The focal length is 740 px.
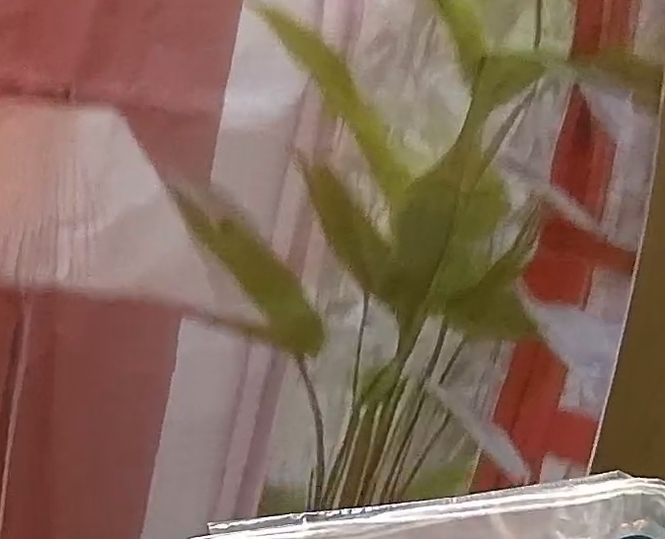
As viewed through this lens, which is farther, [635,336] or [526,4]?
[635,336]

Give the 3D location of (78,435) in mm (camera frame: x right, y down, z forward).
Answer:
(-176, 112, 470)

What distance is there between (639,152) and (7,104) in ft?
1.691

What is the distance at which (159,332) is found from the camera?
19.03 inches

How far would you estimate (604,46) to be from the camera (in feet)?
1.925

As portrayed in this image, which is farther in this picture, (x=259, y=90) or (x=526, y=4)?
(x=526, y=4)

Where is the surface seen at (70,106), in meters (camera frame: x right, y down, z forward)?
(-0.165, -0.111, 0.443)

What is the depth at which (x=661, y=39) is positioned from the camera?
0.603 m

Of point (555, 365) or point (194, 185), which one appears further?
point (555, 365)

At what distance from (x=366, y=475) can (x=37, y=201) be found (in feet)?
1.106

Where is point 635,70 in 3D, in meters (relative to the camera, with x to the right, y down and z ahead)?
(0.274, -0.189, 0.600)

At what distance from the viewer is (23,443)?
452mm

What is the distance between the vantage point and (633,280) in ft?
2.078

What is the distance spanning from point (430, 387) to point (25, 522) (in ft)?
1.097

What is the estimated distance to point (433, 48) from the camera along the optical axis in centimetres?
53.6

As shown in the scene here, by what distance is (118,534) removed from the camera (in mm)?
498

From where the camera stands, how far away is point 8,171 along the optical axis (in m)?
0.432

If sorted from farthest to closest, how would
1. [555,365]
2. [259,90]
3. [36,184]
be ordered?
1. [555,365]
2. [259,90]
3. [36,184]

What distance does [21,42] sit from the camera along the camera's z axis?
0.430m

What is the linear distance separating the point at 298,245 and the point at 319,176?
0.052m

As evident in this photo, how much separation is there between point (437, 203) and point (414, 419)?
0.176 m

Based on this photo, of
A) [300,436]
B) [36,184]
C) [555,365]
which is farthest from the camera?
[555,365]

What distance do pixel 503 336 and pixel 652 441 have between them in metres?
0.224
